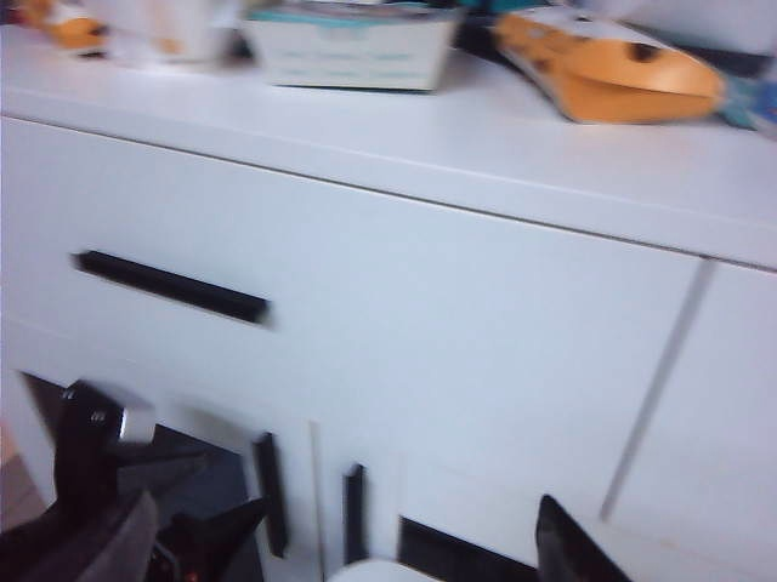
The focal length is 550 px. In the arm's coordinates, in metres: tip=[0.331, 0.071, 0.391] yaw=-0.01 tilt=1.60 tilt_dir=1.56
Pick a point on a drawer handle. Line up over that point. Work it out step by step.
Drawer handle: pixel (220, 300)
Where the gripper would land: (346, 561)
Offset right in the image ≈ -0.103 m
Offset up in the image ≈ 0.230 m
Image right, in the arm's axes = (cos(yaw), sin(yaw)) = (cos(-0.01), sin(-0.01)) = (1.000, -0.010)
Image up, in the arm's axes = (-sin(yaw), cos(yaw)) = (0.010, 1.000)
Move = offset right · image right + offset up · image up = -0.103 · (1.000, -0.010) + 0.230 · (0.010, 1.000) = (-0.101, 0.231) m
Target = tip + move = (0.331, 0.071) + (-0.101, 0.231) = (0.230, 0.302) m
Distance to move = √((-0.101)² + 0.231²) = 0.252 m
Lined up already (within 0.02 m)? 0.252 ≥ 0.02, so no
